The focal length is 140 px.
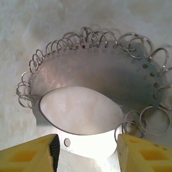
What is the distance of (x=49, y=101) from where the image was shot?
0.181 meters

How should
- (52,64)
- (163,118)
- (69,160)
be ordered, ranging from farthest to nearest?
(52,64)
(69,160)
(163,118)

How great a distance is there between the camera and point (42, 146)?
0.072 meters

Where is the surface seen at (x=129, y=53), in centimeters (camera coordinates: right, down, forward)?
(4.1, -3.1, 13.2)

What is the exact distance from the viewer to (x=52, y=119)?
171mm

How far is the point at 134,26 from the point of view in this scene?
0.464ft

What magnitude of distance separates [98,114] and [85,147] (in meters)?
0.035

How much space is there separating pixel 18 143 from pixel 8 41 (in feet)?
0.668

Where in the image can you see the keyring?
(104, 38)

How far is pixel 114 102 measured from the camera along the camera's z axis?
0.133m

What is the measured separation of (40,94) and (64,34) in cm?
8.9

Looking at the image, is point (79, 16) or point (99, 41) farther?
point (79, 16)

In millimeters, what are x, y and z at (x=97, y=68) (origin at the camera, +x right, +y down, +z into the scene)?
(12, -19, 150)

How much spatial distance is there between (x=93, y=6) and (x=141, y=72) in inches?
4.41

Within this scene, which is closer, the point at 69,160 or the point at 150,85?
the point at 150,85

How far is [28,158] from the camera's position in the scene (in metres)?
0.073

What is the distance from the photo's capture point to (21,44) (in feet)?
0.838

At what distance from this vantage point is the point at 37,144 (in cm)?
7.4
